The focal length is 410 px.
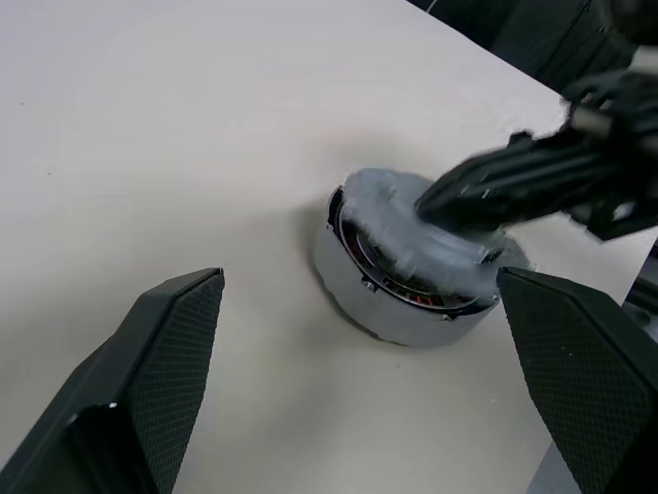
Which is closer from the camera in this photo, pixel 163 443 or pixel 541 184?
pixel 163 443

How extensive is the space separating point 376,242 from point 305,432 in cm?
7.6

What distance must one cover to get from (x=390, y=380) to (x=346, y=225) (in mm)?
67

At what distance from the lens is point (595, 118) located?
145mm

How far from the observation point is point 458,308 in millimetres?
167

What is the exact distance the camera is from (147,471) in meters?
0.061

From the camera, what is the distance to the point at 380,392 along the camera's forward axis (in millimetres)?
162

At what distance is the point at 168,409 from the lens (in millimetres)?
67

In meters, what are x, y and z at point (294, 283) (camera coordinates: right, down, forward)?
(-0.015, 0.015, 0.182)

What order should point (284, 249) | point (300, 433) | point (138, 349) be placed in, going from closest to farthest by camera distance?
1. point (138, 349)
2. point (300, 433)
3. point (284, 249)

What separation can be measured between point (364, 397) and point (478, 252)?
0.073m

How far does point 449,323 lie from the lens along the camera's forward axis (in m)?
0.168

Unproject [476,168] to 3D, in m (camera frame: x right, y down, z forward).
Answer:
(0.055, -0.030, 0.152)

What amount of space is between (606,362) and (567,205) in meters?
0.107

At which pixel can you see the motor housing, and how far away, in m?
[396, 309], 0.164 m

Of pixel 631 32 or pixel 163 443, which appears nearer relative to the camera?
pixel 163 443

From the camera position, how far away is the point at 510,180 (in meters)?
0.148

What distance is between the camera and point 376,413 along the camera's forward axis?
0.509 feet
